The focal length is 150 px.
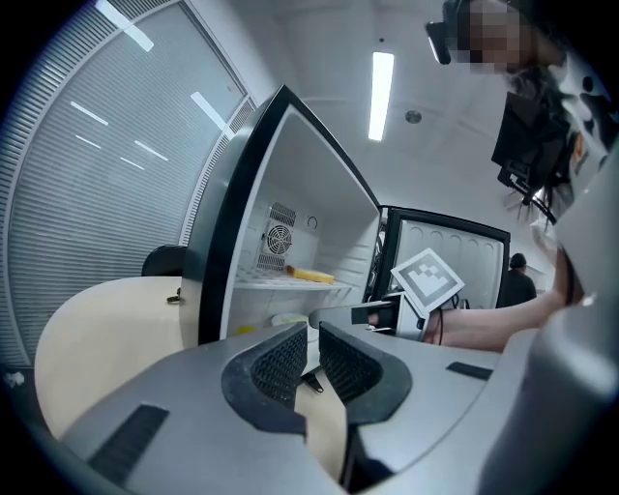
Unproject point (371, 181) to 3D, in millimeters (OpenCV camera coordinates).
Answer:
(1220, -1329, 2637)

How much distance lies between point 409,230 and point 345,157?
27.0 centimetres

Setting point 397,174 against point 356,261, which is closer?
point 356,261

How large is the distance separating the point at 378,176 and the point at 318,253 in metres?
2.839

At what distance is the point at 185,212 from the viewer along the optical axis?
33.91 inches

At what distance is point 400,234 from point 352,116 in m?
2.626

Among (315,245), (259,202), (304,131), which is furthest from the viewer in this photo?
(315,245)

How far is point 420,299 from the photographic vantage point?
0.423 feet

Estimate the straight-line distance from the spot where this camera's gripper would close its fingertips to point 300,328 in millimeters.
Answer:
22

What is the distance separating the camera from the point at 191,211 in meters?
0.908

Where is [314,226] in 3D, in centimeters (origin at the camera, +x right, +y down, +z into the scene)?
(1.5, -7.4, 50.5)

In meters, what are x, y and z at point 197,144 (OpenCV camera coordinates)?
(-0.845, -0.777, 0.795)

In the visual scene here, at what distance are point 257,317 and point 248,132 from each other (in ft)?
1.334

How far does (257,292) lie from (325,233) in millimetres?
295

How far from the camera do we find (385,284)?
36.0 cm

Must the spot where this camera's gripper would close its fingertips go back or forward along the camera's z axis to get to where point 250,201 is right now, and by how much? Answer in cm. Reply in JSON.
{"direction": "forward", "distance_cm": 2.1}

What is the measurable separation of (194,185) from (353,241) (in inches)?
46.63

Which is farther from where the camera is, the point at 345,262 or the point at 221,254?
the point at 345,262

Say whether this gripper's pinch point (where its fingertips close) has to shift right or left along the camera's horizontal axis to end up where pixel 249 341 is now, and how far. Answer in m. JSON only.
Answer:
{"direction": "left", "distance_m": 0.043}

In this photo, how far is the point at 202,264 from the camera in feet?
0.394

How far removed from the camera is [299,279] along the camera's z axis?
12.65 inches

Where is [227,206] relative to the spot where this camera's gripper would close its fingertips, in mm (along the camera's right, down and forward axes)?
(-81, -90, 6)

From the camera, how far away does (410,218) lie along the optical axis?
359 millimetres

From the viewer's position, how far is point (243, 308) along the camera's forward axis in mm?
336

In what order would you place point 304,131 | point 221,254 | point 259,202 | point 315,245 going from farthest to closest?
1. point 315,245
2. point 259,202
3. point 304,131
4. point 221,254

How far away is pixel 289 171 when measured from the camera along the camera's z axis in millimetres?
280

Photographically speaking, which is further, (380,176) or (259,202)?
(380,176)
